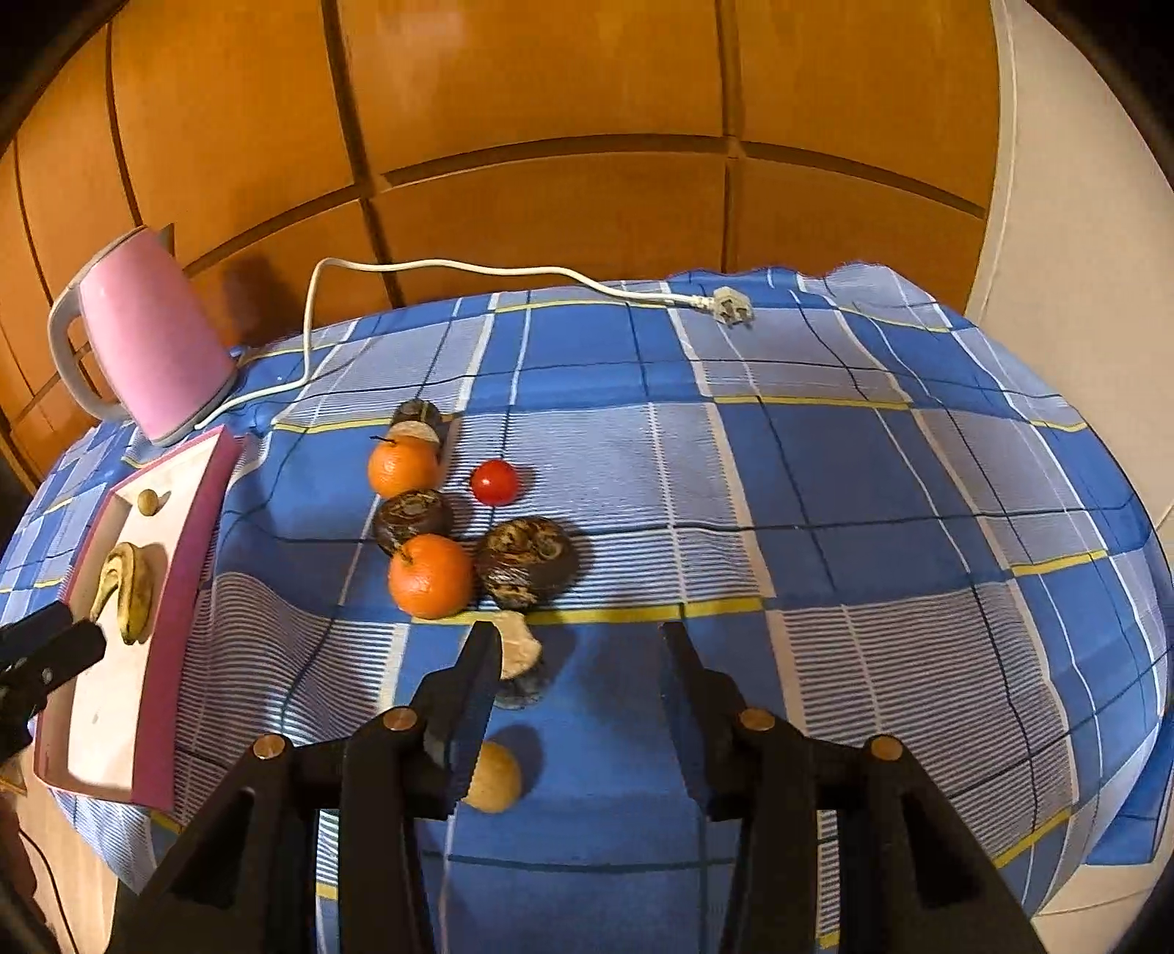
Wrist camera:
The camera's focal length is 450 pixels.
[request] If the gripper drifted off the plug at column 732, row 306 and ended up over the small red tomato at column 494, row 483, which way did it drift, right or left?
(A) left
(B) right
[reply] (A) left
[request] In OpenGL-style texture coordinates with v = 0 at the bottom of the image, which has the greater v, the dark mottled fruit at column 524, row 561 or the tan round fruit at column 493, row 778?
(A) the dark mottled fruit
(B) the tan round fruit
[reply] (A) the dark mottled fruit
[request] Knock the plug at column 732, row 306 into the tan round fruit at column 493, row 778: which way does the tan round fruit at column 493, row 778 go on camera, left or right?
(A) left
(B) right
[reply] (A) left
